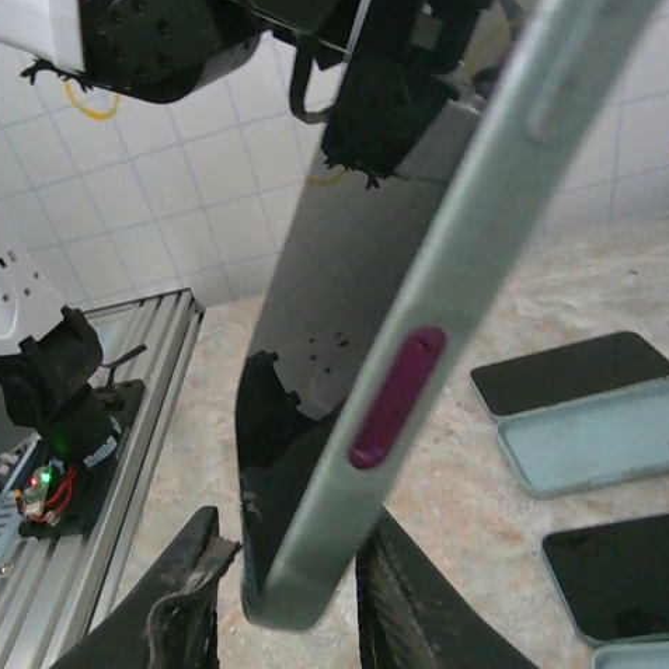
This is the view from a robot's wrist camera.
Input: If this photo were placed immediately to the left of another photo, would the loose phone be closer to the join than to this photo's outer edge?
Output: Yes.
Input: Horizontally speaking, is the loose phone between the purple side button at (399, 396) and the right edge of the image?
Output: Yes.
Input: Suppose the planner flips the frame vertically. Which side, right or left, holds the empty case at (610, 439)?
Output: Right.
